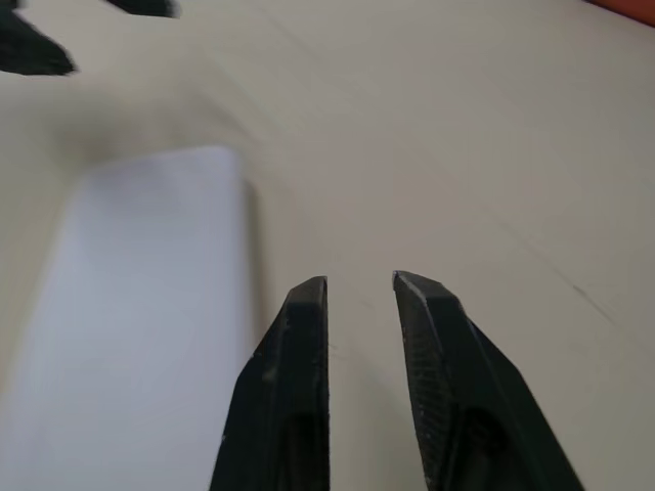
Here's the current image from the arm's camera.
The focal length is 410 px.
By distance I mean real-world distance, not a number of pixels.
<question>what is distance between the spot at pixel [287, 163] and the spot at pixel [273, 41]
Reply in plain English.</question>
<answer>I'd say 6.5 inches.</answer>
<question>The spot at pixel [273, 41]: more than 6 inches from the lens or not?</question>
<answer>Yep</answer>
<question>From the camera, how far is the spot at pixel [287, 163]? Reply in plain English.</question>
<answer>It's roughly 9.6 inches from the lens.</answer>
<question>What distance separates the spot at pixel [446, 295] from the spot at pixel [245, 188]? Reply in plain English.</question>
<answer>It comes to 6.8 inches.</answer>
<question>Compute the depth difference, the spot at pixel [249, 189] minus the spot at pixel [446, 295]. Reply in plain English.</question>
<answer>It's 6.0 inches farther away.</answer>
